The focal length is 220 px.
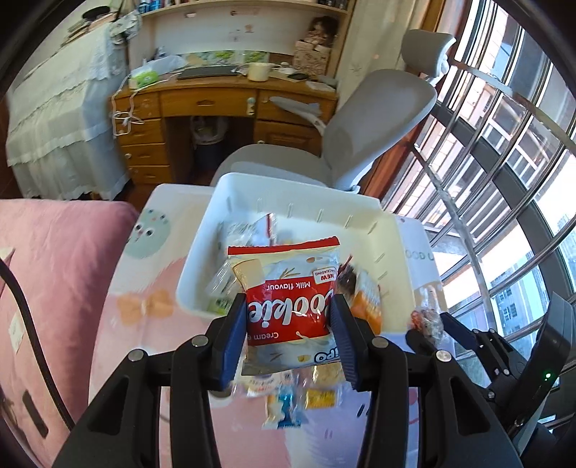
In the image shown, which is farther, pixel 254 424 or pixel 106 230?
pixel 106 230

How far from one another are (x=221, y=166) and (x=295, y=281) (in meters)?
0.818

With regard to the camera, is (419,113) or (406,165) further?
(406,165)

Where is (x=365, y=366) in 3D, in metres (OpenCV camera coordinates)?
(0.028, 0.043, 0.066)

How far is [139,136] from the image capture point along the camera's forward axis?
36.22 inches

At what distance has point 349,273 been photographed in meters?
0.345

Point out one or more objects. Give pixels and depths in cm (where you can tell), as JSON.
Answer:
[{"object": "pink bed", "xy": [53, 269]}, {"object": "white basket", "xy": [306, 201], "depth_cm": 40.5}, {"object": "grey office chair", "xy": [359, 137], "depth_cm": 56.1}]

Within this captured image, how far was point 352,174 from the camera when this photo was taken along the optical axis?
54.6cm

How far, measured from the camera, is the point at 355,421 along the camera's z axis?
24.2 centimetres

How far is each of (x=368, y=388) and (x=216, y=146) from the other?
5.030ft

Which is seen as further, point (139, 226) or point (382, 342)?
point (139, 226)

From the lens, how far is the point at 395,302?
31.6 cm

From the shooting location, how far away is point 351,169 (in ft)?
1.776

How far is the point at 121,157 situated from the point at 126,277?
4.111 feet

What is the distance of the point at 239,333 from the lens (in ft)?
0.309

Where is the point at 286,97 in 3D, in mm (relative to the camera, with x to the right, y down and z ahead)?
(0, -640, 816)

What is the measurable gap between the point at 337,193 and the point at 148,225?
371 mm

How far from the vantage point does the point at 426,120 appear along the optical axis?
1.879 ft
